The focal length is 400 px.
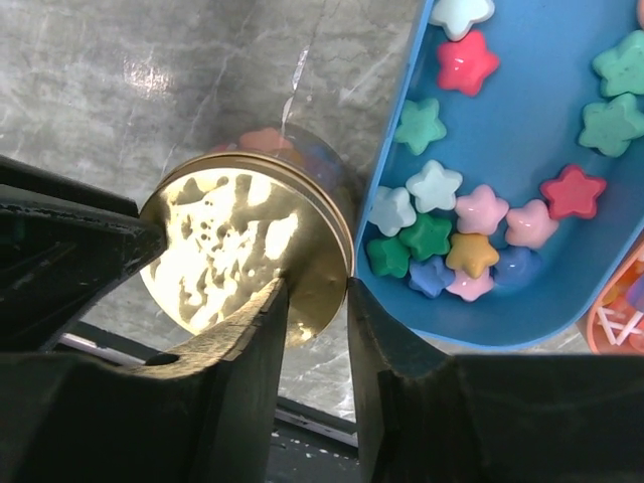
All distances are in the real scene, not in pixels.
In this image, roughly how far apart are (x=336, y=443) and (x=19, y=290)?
0.839ft

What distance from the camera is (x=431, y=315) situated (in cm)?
18.9

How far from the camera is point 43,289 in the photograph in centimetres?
10.6

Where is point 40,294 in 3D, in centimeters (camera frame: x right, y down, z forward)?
(-7.8, 1.5, 10.6)

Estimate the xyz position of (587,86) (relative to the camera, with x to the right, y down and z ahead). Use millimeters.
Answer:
(105, -62, 159)

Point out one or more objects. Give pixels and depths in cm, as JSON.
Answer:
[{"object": "blue tray", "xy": [564, 312], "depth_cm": 17.1}, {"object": "lid", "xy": [236, 251], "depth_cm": 14.4}]

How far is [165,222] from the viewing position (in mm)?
143

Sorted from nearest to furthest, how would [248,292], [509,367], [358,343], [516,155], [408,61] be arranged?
[509,367]
[358,343]
[408,61]
[248,292]
[516,155]

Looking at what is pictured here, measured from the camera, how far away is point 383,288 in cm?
19.4

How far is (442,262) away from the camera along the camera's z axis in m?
0.191

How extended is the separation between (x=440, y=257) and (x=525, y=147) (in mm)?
62

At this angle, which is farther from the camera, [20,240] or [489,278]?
[489,278]

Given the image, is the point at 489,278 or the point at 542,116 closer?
the point at 542,116

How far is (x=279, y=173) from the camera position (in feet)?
0.437

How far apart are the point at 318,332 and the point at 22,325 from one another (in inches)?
3.76

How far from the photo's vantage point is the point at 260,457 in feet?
0.299

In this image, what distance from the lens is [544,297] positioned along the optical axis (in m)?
0.185

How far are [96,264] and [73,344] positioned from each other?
0.208 m
